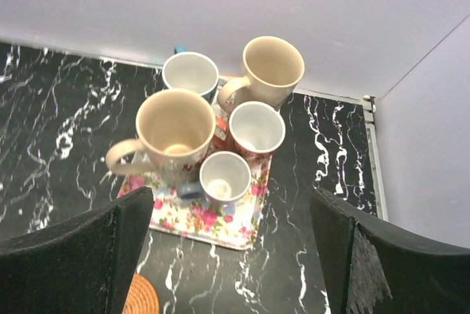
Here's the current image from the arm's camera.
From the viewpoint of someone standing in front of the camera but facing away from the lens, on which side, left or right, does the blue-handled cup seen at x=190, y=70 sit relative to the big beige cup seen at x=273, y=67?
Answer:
left
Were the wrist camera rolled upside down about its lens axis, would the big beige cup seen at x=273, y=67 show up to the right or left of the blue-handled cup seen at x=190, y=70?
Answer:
left
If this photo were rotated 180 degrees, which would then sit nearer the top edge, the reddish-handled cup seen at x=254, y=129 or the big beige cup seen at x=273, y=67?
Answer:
the reddish-handled cup
